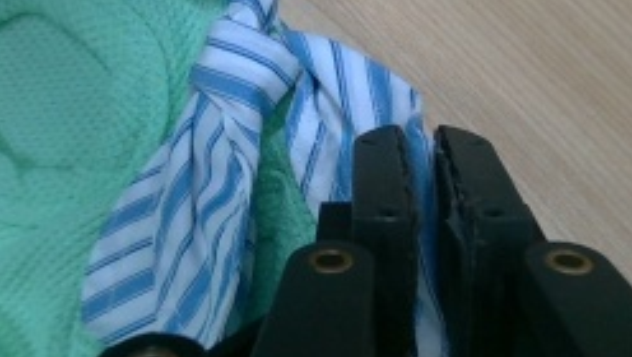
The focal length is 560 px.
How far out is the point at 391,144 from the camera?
8.9cm

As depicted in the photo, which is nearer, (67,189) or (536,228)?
(536,228)

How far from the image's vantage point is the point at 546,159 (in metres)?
0.139

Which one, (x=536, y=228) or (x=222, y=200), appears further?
(x=222, y=200)

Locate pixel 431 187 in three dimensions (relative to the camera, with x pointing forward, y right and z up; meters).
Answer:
(0.091, 0.019, -0.001)

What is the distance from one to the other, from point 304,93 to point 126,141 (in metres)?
0.051

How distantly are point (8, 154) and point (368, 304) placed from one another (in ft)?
0.361

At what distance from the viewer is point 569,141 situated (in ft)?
0.456

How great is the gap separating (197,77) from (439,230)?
62 mm

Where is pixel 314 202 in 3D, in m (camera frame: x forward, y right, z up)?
(0.102, 0.000, -0.004)

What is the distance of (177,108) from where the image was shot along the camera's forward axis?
0.428ft

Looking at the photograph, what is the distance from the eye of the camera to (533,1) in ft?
0.496

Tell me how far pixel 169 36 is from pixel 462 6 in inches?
3.19

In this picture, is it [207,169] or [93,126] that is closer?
[207,169]

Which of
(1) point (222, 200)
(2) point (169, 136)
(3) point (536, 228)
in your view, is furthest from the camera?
(2) point (169, 136)

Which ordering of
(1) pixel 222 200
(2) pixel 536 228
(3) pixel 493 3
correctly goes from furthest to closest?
(3) pixel 493 3, (1) pixel 222 200, (2) pixel 536 228

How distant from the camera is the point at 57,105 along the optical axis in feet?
0.467

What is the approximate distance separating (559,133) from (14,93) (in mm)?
141

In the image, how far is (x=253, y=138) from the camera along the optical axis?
10.7 cm

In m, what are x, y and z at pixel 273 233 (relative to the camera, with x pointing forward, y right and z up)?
(0.116, -0.008, -0.011)

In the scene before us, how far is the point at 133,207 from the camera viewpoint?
0.114 meters

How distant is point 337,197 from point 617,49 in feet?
0.327

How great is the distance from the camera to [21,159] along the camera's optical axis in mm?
136
